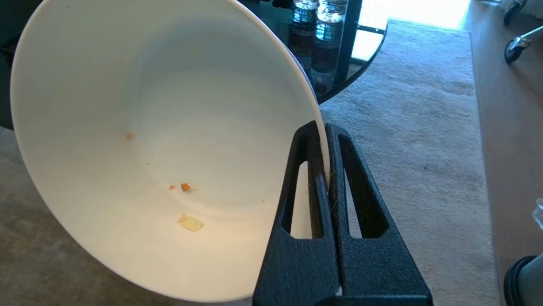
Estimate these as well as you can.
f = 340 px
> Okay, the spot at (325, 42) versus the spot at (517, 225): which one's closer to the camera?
spot at (325, 42)
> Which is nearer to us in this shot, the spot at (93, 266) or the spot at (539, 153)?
spot at (93, 266)
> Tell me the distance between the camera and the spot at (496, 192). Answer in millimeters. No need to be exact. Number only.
972
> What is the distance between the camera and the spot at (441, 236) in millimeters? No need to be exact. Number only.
873
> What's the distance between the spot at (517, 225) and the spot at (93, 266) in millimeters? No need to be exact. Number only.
1110
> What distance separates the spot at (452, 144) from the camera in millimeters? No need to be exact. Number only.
1093
